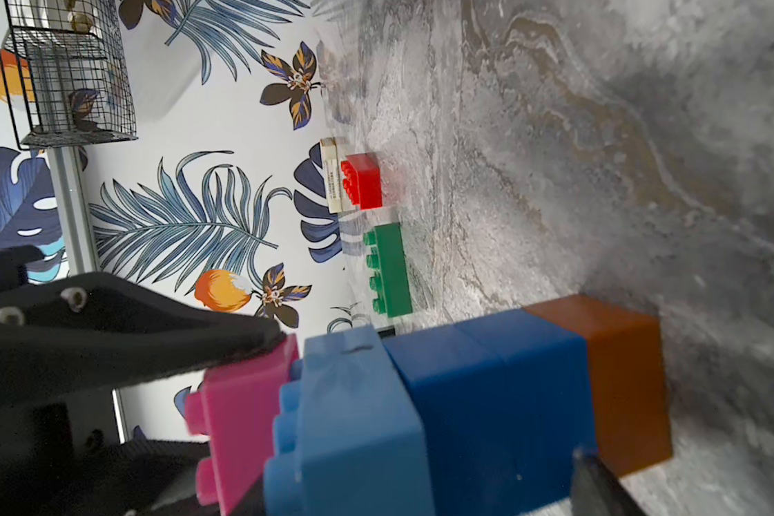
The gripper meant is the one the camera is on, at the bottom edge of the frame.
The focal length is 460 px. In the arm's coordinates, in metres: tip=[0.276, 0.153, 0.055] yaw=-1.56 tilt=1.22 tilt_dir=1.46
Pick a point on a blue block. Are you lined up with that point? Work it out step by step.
Blue block: pixel (485, 427)
Going straight down, the gripper lands at: (650, 420)
Offset right in the picture ~ 0.002 m
Offset up in the picture ~ 0.013 m
Picture right, in the arm's axes = (cos(yaw), sin(yaw)) = (cos(-1.56), sin(-1.56)) = (0.011, -1.000)
Picture up, in the arm's axes = (-sin(yaw), cos(yaw)) = (1.000, 0.011)
Move = offset right * picture right + offset up * picture up = 0.002 * (0.011, -1.000) + 0.013 * (1.000, 0.011) = (0.013, -0.002) m
Target = tip + move = (0.276, 0.153) + (0.013, -0.002) = (0.289, 0.151) m
Distance to move = sqrt(0.013**2 + (-0.002)**2) = 0.013 m
Lined up (within 0.02 m)? 0.013 < 0.02, so yes
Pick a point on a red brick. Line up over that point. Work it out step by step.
Red brick: pixel (362, 180)
Going straight down, the gripper lands at: (650, 420)
Offset right in the picture ~ -0.302 m
Offset up in the picture ~ -0.021 m (measured in the arm's xy plane; from this camera angle, the point appears above the landing spot)
Picture right, in the arm's axes = (cos(yaw), sin(yaw)) = (cos(-1.56), sin(-1.56)) = (0.011, -1.000)
Picture up, in the arm's axes = (-sin(yaw), cos(yaw)) = (1.000, 0.011)
Move = offset right * picture right + offset up * picture up = -0.302 * (0.011, -1.000) + (-0.021) * (1.000, 0.011) = (-0.024, 0.302) m
Target = tip + move = (0.276, 0.153) + (-0.024, 0.302) = (0.252, 0.455) m
Distance to move = sqrt((-0.024)**2 + 0.302**2) = 0.303 m
Lined up before the move (within 0.02 m)? 0.303 >= 0.02, so no
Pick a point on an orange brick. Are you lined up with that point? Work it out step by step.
Orange brick: pixel (628, 384)
Going straight down, the gripper lands at: (650, 420)
Offset right in the picture ~ 0.003 m
Offset up in the picture ~ 0.014 m
Picture right, in the arm's axes = (cos(yaw), sin(yaw)) = (cos(-1.56), sin(-1.56)) = (0.011, -1.000)
Picture up, in the arm's axes = (-sin(yaw), cos(yaw)) = (1.000, 0.011)
Move = offset right * picture right + offset up * picture up = 0.003 * (0.011, -1.000) + 0.014 * (1.000, 0.011) = (0.014, -0.003) m
Target = tip + move = (0.276, 0.153) + (0.014, -0.003) = (0.290, 0.150) m
Distance to move = sqrt(0.014**2 + (-0.003)**2) = 0.014 m
Lined up (within 0.02 m)? 0.014 < 0.02, so yes
